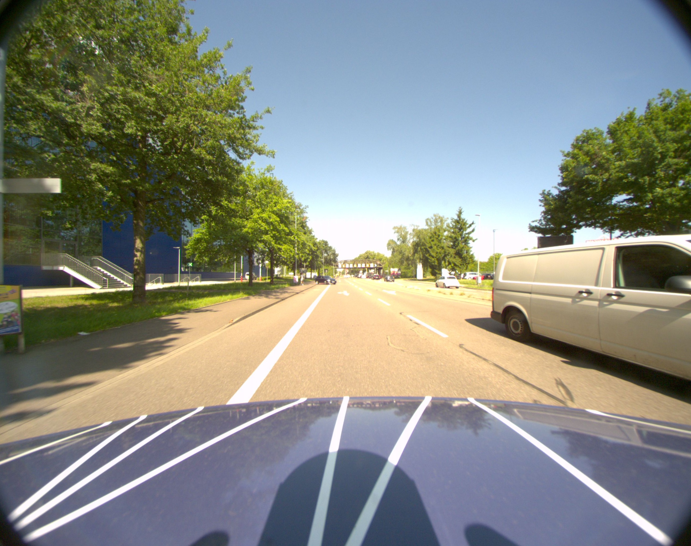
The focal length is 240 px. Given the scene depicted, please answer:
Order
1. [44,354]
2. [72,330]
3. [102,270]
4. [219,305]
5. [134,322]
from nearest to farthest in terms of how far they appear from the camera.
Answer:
[44,354], [72,330], [134,322], [219,305], [102,270]

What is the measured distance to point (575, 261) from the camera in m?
3.95

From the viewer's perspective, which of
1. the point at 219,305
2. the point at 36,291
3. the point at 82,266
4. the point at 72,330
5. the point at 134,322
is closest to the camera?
the point at 72,330

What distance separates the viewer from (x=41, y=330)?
6571 mm

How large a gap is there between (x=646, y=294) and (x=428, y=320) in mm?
5440

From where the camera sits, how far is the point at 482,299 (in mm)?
6179

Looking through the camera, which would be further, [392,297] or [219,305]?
[392,297]

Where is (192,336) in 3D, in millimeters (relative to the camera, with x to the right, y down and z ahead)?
(-4162, 1637, 6563)

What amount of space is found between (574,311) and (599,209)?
21.1 metres

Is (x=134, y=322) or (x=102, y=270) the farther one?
(x=102, y=270)

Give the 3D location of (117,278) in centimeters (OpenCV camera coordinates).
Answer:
(-2121, 29, 2242)

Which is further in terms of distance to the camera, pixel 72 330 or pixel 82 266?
pixel 82 266

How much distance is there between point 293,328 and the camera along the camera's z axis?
296 inches

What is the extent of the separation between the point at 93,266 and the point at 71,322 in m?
20.8

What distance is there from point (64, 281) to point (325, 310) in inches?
1007

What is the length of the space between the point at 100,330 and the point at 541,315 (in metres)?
10.2

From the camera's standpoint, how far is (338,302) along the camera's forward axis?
14.2 m

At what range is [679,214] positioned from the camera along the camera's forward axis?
1459cm

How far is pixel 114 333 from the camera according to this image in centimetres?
645

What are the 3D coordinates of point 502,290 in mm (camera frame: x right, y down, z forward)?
(3465, 337, 5401)

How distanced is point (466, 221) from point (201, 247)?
40175 mm

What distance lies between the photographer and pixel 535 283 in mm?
4607

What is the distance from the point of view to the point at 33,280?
62.0ft
